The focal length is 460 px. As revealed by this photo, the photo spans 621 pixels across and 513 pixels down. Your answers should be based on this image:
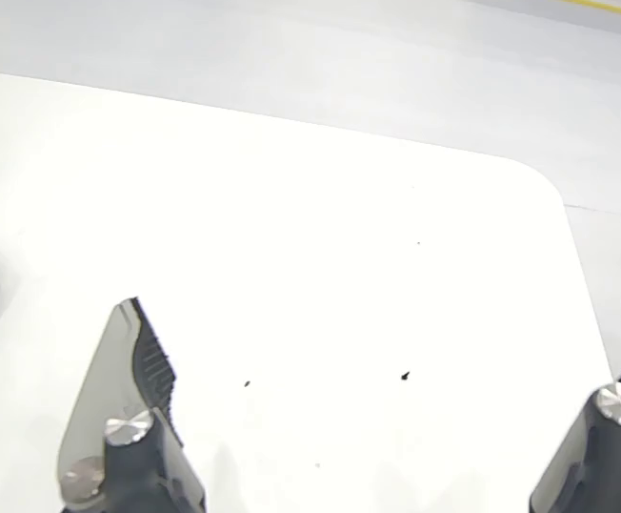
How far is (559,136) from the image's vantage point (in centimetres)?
150.8

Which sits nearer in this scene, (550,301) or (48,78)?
(550,301)

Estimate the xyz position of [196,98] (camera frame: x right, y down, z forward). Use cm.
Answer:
(-37.3, -49.4, 153.3)

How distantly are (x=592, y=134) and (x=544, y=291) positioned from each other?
60.98 inches

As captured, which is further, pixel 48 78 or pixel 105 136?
pixel 48 78

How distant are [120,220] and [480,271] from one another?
25.9cm

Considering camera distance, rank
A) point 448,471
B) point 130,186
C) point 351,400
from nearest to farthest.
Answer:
1. point 448,471
2. point 351,400
3. point 130,186

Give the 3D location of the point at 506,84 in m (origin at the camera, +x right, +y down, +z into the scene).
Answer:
(0.734, -0.670, 1.699)

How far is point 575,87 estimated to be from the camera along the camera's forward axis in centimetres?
172.1

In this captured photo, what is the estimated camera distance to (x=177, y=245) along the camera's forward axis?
1.083 ft

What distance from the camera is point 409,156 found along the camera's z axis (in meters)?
0.407

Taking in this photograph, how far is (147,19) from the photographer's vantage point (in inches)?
72.36

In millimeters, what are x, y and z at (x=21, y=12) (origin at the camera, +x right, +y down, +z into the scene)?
(-1069, -893, 1830)

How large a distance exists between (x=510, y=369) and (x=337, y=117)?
4.394 ft

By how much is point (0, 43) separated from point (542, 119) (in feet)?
6.200

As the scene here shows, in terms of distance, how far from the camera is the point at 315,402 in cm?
25.9

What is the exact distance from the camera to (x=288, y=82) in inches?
63.52

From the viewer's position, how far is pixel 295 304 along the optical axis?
0.992ft

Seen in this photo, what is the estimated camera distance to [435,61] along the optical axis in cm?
176.4

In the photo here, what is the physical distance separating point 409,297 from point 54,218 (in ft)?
0.815

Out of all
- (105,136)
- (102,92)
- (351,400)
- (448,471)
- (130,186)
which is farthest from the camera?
(102,92)

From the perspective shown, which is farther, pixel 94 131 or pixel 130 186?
pixel 94 131
